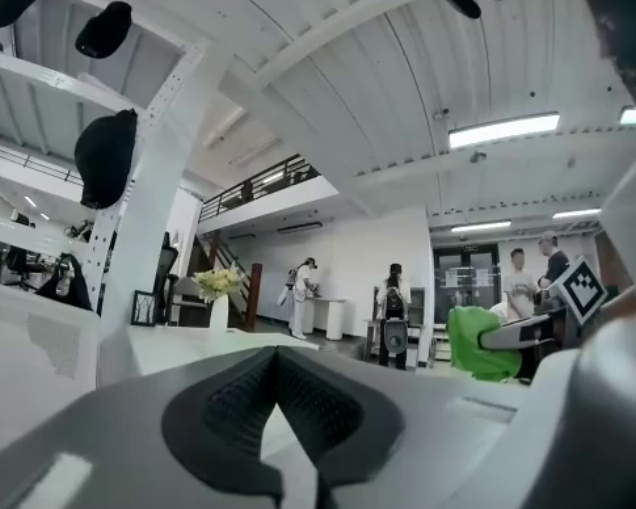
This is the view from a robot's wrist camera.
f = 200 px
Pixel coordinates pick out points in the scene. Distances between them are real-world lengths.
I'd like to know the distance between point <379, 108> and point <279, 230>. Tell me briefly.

Measured point to point, point <379, 108> and point <279, 230> are 11.1ft apart.

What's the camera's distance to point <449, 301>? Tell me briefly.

Point <449, 301> appears at a camera distance of 15.8ft.

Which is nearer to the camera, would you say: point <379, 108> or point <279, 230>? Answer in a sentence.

Between point <279, 230> and point <379, 108>, the nearer to the camera turns out to be point <379, 108>.

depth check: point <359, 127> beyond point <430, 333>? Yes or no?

No.

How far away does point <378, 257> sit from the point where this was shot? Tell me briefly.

Point <378, 257> has a depth from the camera of 12.2ft.

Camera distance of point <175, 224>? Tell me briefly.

In this image, the depth of point <175, 224> is roughly 9.2ft.

